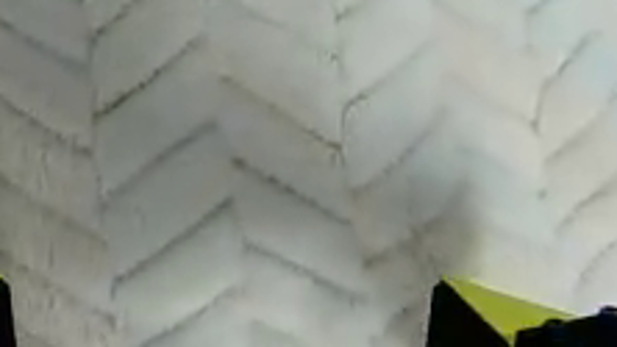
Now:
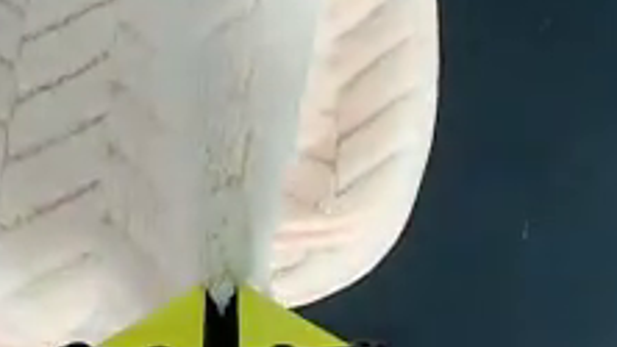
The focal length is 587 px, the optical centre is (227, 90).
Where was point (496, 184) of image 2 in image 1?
out of view
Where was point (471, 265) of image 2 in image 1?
out of view
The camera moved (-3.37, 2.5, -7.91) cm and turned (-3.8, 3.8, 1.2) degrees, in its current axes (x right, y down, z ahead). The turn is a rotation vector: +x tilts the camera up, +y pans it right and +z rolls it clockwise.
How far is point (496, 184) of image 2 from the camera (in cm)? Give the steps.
Same point in image 1: out of view, so can't triangulate
Estimated depth ≈ 20.2 cm
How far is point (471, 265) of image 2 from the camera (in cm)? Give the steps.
Same point in image 1: out of view, so can't triangulate
Estimated depth ≈ 19.8 cm
